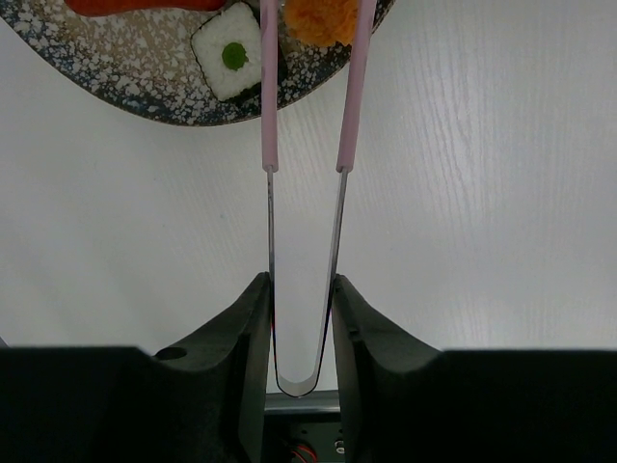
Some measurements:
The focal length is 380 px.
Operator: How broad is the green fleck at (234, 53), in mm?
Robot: 13 millimeters
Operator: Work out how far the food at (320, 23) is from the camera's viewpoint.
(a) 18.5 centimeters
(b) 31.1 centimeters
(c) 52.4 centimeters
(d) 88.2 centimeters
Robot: a
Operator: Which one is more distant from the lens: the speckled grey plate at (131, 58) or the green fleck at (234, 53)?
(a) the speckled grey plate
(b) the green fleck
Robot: a
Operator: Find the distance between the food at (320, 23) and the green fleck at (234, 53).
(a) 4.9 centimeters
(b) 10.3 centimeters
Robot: a
